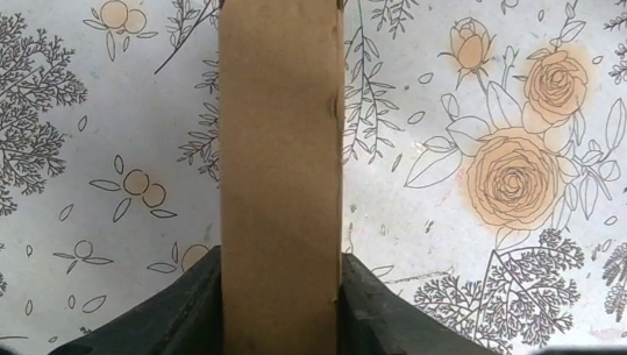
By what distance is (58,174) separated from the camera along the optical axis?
0.18m

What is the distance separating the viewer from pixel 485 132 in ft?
0.66

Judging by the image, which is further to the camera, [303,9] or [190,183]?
[190,183]

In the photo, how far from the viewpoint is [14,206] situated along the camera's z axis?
0.17 meters

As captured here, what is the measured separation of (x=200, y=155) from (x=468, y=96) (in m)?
0.11

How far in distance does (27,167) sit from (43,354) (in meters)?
0.07

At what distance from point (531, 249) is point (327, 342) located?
0.442 feet

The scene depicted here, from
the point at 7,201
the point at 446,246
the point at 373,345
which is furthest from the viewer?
the point at 446,246

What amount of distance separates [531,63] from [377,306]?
0.15 metres

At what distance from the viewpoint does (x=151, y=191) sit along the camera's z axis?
7.19 inches

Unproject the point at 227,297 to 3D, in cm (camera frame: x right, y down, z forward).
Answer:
(-1.8, 2.5, 10.2)

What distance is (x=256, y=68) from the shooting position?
3.96 inches

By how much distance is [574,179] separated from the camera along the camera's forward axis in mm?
207

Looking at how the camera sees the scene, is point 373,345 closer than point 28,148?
Yes

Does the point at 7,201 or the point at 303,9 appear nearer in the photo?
the point at 303,9

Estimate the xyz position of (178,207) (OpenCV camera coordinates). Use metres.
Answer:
(-0.051, 0.011, 0.184)

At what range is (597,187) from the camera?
8.23 inches

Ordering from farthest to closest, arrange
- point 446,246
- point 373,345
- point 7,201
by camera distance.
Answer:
point 446,246 > point 7,201 > point 373,345

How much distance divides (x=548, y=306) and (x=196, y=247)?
0.14 metres

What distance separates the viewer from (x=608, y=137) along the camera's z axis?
0.21m

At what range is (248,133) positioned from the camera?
0.331 feet

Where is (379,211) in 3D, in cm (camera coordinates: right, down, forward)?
(2.5, 1.3, 19.6)

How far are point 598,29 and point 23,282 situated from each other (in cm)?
24.3
